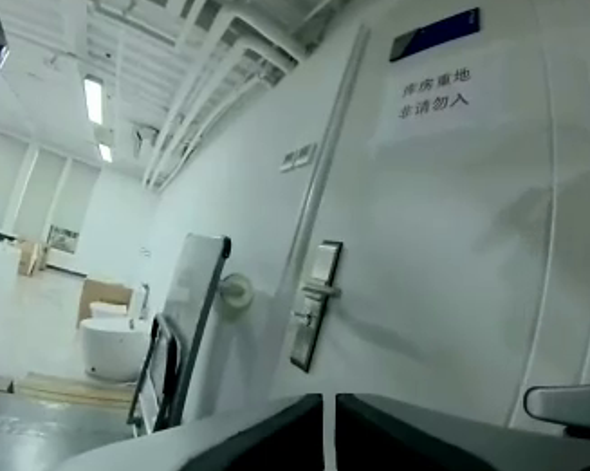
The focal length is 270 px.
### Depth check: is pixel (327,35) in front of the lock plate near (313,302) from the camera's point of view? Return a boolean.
False

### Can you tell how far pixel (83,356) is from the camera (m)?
Roughly 1.942m.

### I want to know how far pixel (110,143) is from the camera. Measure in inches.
I'd estimate 171.7in.

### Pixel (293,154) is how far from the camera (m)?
It's 1.100m away.

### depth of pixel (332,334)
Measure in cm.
Approximately 58.4cm.

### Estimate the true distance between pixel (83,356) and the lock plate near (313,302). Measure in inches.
Roughly 96.3in in a straight line.

